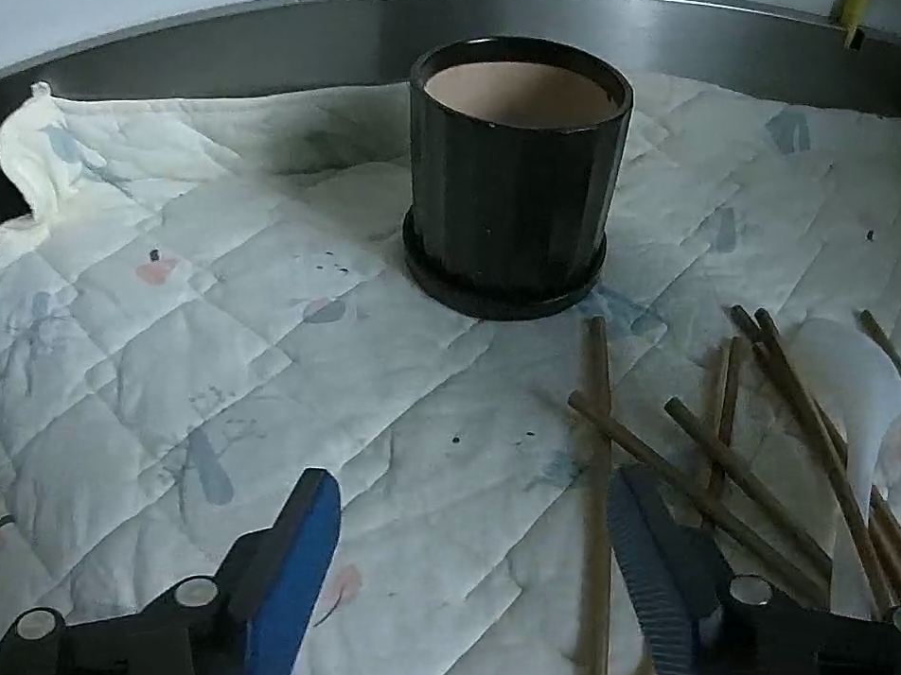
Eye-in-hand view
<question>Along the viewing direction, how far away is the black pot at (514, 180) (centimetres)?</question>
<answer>Around 24.0 centimetres</answer>
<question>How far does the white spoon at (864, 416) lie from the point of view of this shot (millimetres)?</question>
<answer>Around 248 millimetres</answer>
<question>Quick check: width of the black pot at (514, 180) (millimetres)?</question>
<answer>Around 96 millimetres</answer>
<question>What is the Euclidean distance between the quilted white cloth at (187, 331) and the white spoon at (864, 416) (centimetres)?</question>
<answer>Around 35.6 centimetres</answer>
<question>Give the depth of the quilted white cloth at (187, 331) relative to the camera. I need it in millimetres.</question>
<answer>Around 285 millimetres</answer>
